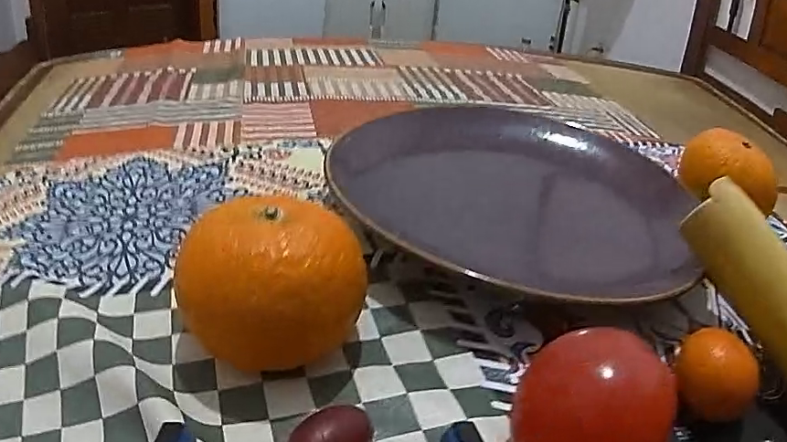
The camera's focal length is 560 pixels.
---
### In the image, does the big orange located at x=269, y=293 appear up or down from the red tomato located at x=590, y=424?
up

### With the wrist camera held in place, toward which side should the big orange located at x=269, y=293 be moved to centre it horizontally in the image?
right

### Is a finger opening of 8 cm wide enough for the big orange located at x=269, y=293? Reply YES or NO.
YES.

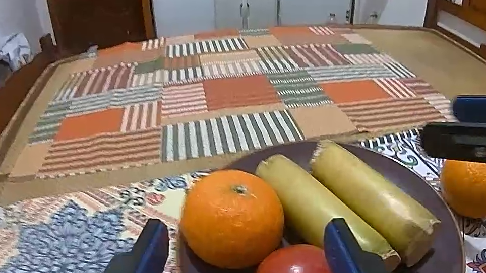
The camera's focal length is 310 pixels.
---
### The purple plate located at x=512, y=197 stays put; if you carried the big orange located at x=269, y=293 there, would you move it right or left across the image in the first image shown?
right

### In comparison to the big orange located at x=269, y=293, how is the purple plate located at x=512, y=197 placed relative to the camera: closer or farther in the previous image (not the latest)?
farther

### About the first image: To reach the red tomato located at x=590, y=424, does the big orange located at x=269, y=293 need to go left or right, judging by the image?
right

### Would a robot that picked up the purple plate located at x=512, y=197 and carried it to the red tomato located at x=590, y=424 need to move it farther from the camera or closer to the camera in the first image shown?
closer

